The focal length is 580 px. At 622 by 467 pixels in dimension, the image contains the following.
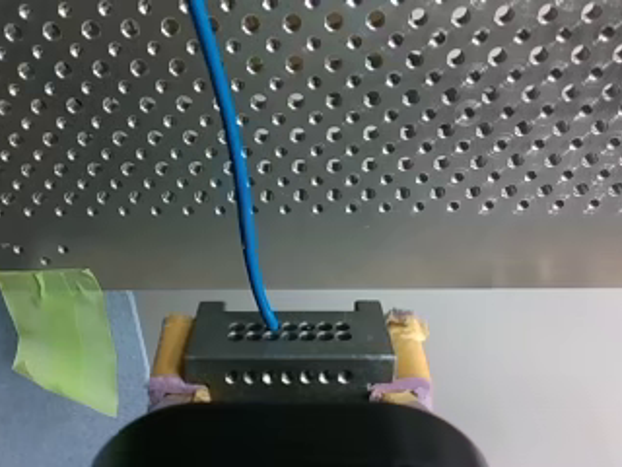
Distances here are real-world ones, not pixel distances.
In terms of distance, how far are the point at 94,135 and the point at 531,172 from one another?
9.72 inches

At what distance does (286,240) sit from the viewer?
37.0cm

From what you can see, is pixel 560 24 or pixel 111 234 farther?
pixel 111 234

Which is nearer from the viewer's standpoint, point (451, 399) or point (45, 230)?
point (45, 230)

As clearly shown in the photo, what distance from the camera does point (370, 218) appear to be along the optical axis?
358mm

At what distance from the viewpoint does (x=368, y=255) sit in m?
0.378

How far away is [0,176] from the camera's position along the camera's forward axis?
34.1 cm

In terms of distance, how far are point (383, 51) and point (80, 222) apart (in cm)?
21.0

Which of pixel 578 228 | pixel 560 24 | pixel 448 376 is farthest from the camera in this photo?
pixel 448 376

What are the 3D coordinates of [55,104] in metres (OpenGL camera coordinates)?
(-0.138, 0.070, -0.312)

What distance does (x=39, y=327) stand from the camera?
41.6cm

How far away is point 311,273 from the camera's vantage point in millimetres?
387

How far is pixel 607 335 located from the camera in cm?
43.1

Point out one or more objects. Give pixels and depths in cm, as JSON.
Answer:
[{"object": "connector", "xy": [288, 364], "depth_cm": 10.0}]

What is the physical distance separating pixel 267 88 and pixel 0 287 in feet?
0.789

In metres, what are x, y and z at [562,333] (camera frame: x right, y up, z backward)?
(0.181, -0.072, -0.430)

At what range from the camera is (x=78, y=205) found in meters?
0.353

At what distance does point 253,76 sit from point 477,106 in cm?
11.7
